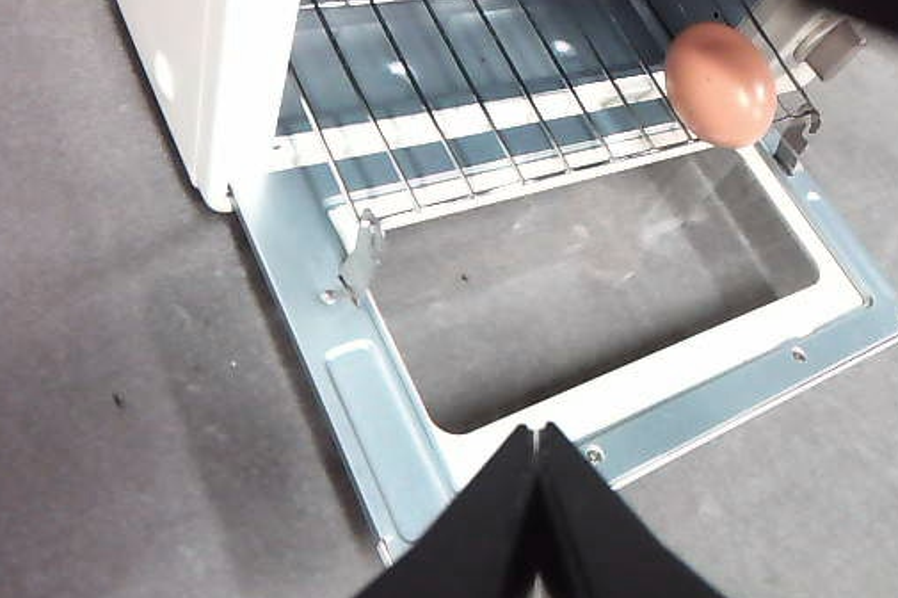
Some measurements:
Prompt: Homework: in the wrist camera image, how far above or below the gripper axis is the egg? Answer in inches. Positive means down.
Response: -0.7

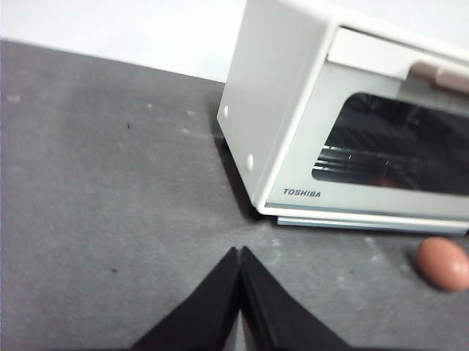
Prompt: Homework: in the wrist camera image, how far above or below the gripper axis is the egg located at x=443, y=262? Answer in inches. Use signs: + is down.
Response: 5.2

